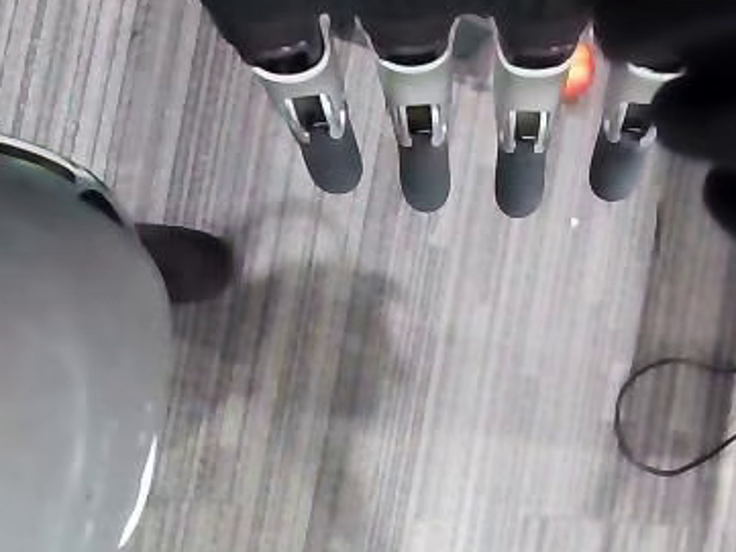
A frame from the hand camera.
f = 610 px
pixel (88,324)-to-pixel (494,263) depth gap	0.487 m
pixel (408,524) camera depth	0.632 m
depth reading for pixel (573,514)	0.672 m
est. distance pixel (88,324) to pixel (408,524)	0.524 m
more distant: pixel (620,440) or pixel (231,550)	pixel (620,440)
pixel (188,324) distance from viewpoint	0.604 m
